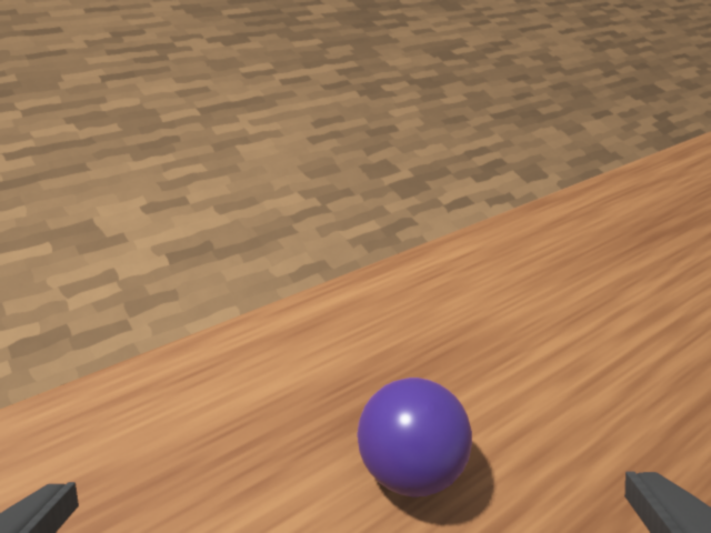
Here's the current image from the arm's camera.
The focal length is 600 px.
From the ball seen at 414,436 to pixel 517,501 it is 2.4 in.
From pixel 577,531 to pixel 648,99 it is 99.4 in.
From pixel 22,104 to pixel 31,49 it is 11.1 in.
